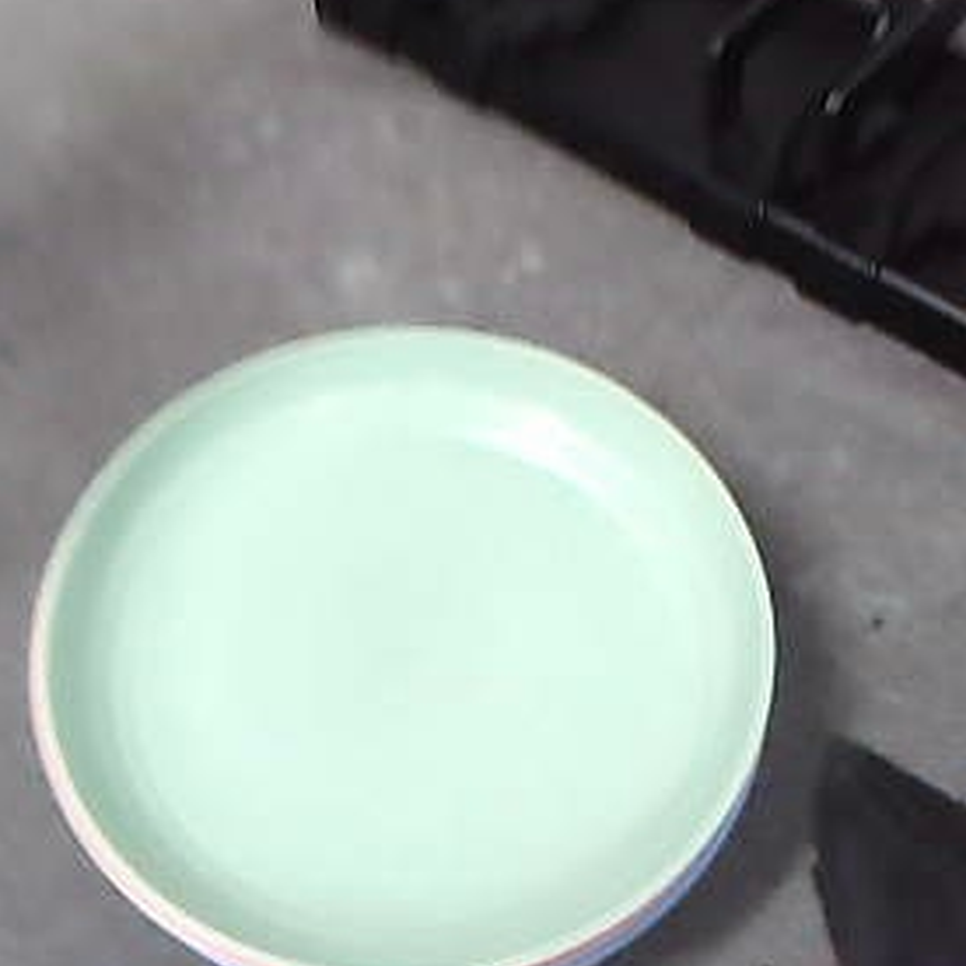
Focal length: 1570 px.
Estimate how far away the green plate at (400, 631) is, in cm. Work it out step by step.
Actual size ≈ 20.1 cm
Edges: (33, 658), (771, 658)
Size in the image = 771 - 33 = 738 px
Depth = focal length · actual size / size in the image = 1570 · 20.1 / 738 = 42.8 cm
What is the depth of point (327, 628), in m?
0.464
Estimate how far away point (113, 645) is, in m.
0.461
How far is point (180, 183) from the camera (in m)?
0.601
